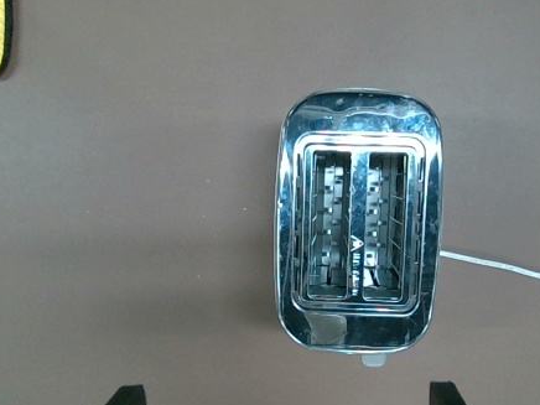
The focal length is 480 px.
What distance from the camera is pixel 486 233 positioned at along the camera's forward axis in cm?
60.0

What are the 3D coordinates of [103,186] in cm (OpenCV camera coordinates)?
(-21.9, -2.1, 66.2)

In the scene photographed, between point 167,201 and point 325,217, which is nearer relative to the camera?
point 325,217

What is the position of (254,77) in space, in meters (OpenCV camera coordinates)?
(-0.019, -0.161, 0.628)

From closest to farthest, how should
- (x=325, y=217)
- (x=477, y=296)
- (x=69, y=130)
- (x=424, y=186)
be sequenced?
(x=424, y=186) → (x=325, y=217) → (x=477, y=296) → (x=69, y=130)

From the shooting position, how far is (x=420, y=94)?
0.602m

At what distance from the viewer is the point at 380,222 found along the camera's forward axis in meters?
0.469

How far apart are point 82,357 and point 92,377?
0.031 metres

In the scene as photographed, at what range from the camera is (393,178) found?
0.454 metres

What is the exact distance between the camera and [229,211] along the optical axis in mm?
643

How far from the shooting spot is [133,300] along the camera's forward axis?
0.667 meters

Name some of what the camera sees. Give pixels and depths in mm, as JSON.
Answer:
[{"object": "toaster", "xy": [362, 240], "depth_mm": 442}]

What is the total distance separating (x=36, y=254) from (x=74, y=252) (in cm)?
5.3

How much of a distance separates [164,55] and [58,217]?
0.258 metres

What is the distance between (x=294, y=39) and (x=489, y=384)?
52.6cm

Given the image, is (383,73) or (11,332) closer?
(383,73)

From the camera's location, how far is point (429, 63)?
598 mm

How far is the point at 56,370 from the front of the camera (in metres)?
0.687
